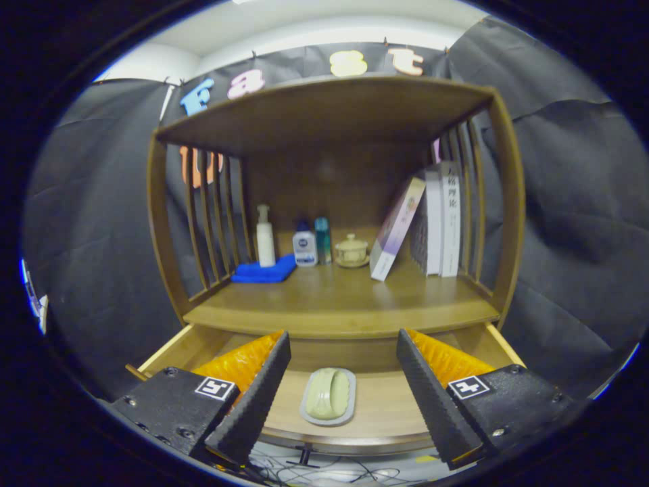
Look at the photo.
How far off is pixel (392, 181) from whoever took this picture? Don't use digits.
Fifty-three centimetres.

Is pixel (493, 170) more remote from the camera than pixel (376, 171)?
Yes.

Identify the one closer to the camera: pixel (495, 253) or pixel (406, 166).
Pixel (406, 166).

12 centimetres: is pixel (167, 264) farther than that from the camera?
Yes.

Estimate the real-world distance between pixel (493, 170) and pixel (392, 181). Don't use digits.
Sixty-two centimetres.

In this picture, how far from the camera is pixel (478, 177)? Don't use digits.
Twenty-seven centimetres.

